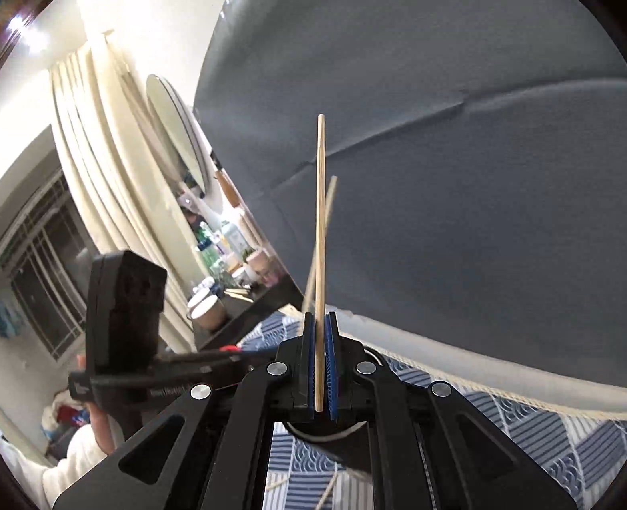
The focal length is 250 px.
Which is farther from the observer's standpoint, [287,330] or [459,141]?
[287,330]

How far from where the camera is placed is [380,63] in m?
0.150

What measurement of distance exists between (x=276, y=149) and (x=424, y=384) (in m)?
0.409

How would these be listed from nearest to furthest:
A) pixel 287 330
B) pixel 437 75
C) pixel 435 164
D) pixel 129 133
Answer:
1. pixel 437 75
2. pixel 435 164
3. pixel 287 330
4. pixel 129 133

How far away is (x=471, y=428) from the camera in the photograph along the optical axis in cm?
4.8

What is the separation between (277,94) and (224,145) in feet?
0.926

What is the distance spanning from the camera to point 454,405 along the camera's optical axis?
5.6 cm

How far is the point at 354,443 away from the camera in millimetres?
144

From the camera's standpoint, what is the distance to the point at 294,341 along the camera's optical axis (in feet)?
0.334

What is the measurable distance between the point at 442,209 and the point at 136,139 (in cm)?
138.9

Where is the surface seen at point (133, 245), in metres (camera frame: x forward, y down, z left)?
(0.931, -0.046, 0.848)

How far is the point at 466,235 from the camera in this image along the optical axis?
0.193 m

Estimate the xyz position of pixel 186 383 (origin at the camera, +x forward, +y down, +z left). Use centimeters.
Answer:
(10.5, 6.8, 6.8)

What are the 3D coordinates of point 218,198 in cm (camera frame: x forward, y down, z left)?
(83.1, -20.5, 34.4)

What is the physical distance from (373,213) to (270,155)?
0.659 feet

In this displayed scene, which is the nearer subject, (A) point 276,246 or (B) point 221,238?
(A) point 276,246

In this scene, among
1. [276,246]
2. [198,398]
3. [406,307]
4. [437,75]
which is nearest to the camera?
[198,398]

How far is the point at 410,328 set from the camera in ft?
1.214

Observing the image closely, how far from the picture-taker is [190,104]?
0.518 m

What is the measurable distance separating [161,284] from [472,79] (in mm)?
291

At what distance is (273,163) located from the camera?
0.381m

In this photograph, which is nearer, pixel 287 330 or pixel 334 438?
pixel 334 438

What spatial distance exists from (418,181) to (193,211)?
48.41 inches
